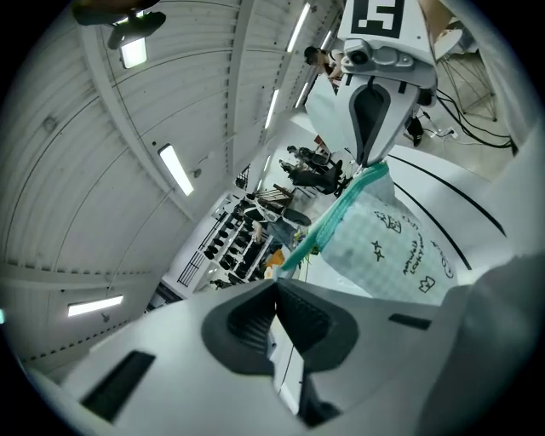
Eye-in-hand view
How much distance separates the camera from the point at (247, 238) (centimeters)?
About 287.6 cm
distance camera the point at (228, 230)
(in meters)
About 2.843 m
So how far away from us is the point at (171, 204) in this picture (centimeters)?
About 214.9 cm
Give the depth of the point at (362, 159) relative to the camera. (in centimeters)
About 13.2 cm
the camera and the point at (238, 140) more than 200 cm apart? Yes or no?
Yes
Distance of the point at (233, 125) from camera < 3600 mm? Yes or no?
Yes
